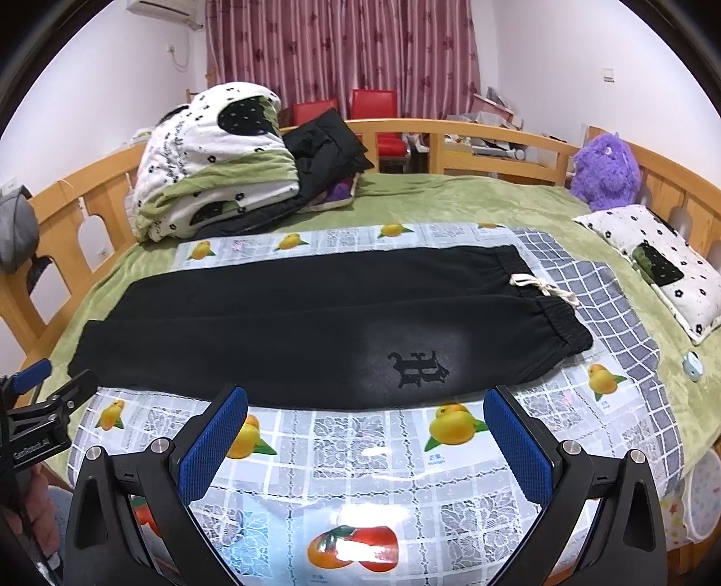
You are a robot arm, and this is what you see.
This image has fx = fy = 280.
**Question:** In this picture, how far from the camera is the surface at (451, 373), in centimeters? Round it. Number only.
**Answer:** 32

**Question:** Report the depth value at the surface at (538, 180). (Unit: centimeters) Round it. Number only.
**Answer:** 104

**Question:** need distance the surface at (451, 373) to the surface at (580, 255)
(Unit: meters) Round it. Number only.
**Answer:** 0.57

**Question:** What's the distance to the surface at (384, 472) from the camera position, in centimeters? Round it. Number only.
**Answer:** 24

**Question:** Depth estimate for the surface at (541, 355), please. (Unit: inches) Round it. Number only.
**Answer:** 12

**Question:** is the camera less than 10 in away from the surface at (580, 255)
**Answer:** No

